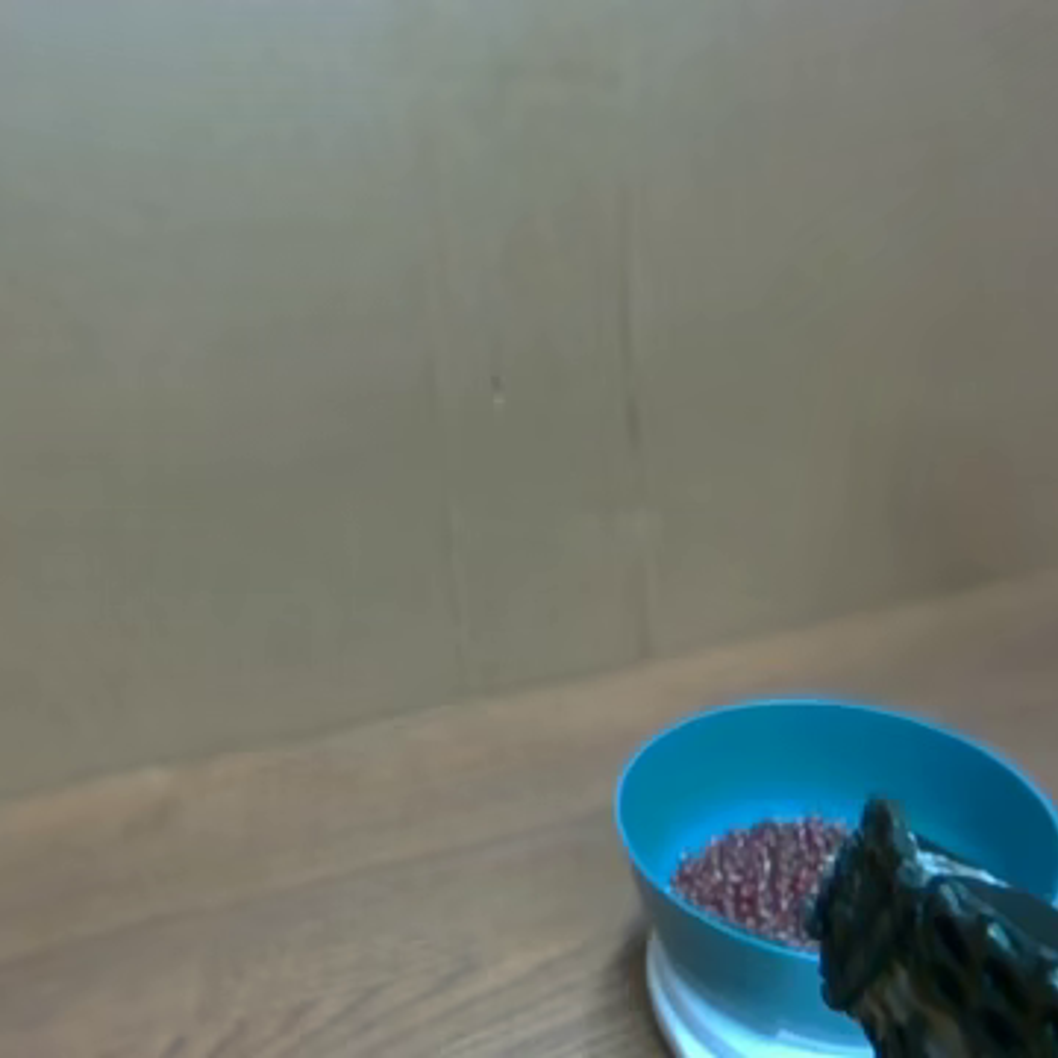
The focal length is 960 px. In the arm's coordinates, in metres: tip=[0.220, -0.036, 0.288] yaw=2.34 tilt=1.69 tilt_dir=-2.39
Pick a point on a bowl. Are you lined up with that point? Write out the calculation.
Bowl: at (756, 762)
Where the gripper would land if it went straight down: below the image
Gap right in the image ≈ 0.153 m
Gap up in the image ≈ 0.326 m
Image right, in the arm's axes = (cos(yaw), sin(yaw)) = (cos(2.34), sin(2.34)) = (-0.696, 0.718)
Image up, in the arm's axes = (-sin(yaw), cos(yaw)) = (-0.718, -0.696)
Move = gap right × image right + gap up × image up = 0.153 × (-0.696, 0.718) + 0.326 × (-0.718, -0.696) = (-0.341, -0.117) m
Target = tip + move = (0.220, -0.036) + (-0.341, -0.117) = (-0.121, -0.153) m
Length of the move = √((-0.341)² + (-0.117)²) = 0.361 m
Lined up (within 0.02 m)? 0.361 ≥ 0.02, so no
